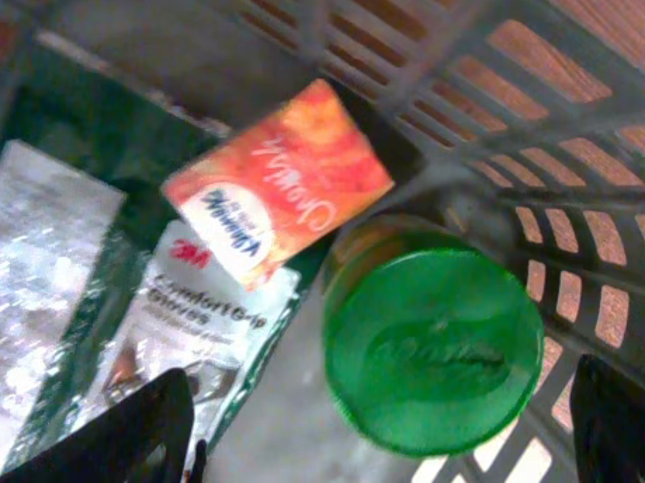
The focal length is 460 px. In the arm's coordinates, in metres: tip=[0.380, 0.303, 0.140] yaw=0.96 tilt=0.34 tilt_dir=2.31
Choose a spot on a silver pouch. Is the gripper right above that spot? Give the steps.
Silver pouch: pixel (4, 301)
Spot straight below the gripper: (361, 350)
Error right in the image ~ -0.127 m
Error up in the image ~ -0.002 m
Image right, in the arm's axes = (cos(yaw), sin(yaw)) = (cos(0.96), sin(0.96)) = (0.574, 0.819)
Image up, in the arm's axes = (-sin(yaw), cos(yaw)) = (-0.819, 0.574)
Move = error right * image right + error up * image up = -0.127 * (0.574, 0.819) + (-0.002) * (-0.819, 0.574) = (-0.071, -0.105) m
Goal = tip + move = (0.380, 0.303) + (-0.071, -0.105) = (0.309, 0.198) m
Length of the move = sqrt((-0.071)**2 + (-0.105)**2) = 0.127 m
Lined up (within 0.02 m)? 0.127 >= 0.02, so no
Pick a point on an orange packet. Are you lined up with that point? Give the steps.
Orange packet: pixel (277, 181)
Spot straight below the gripper: (361, 350)
Error right in the image ~ -0.026 m
Error up in the image ~ 0.043 m
Image right, in the arm's axes = (cos(yaw), sin(yaw)) = (cos(0.96), sin(0.96)) = (0.574, 0.819)
Image up, in the arm's axes = (-sin(yaw), cos(yaw)) = (-0.819, 0.574)
Move = error right * image right + error up * image up = -0.026 * (0.574, 0.819) + 0.043 * (-0.819, 0.574) = (-0.050, 0.003) m
Goal = tip + move = (0.380, 0.303) + (-0.050, 0.003) = (0.330, 0.306) m
Length of the move = sqrt((-0.050)**2 + 0.003**2) = 0.050 m
Lined up (within 0.02 m)? 0.050 >= 0.02, so no
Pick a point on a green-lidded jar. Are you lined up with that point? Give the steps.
Green-lidded jar: pixel (433, 346)
Spot straight below the gripper: (361, 350)
Error right in the image ~ 0.019 m
Error up in the image ~ 0.001 m
Image right, in the arm's axes = (cos(yaw), sin(yaw)) = (cos(0.96), sin(0.96)) = (0.574, 0.819)
Image up, in the arm's axes = (-sin(yaw), cos(yaw)) = (-0.819, 0.574)
Move = error right * image right + error up * image up = 0.019 * (0.574, 0.819) + 0.001 * (-0.819, 0.574) = (0.010, 0.016) m
Goal = tip + move = (0.380, 0.303) + (0.010, 0.016) = (0.390, 0.319) m
Length of the move = sqrt(0.010**2 + 0.016**2) = 0.019 m
Lined up (within 0.02 m)? 0.019 < 0.02, so yes
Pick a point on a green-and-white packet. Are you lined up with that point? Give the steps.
Green-and-white packet: pixel (201, 315)
Spot straight below the gripper: (361, 350)
Error right in the image ~ -0.057 m
Error up in the image ~ -0.008 m (measured parallel to the ground, though from here the point appears above the landing spot)
Image right, in the arm's axes = (cos(yaw), sin(yaw)) = (cos(0.96), sin(0.96)) = (0.574, 0.819)
Image up, in the arm's axes = (-sin(yaw), cos(yaw)) = (-0.819, 0.574)
Move = error right * image right + error up * image up = -0.057 * (0.574, 0.819) + (-0.008) * (-0.819, 0.574) = (-0.026, -0.051) m
Goal = tip + move = (0.380, 0.303) + (-0.026, -0.051) = (0.354, 0.252) m
Length of the move = sqrt((-0.026)**2 + (-0.051)**2) = 0.057 m
Lined up (within 0.02 m)? 0.057 >= 0.02, so no
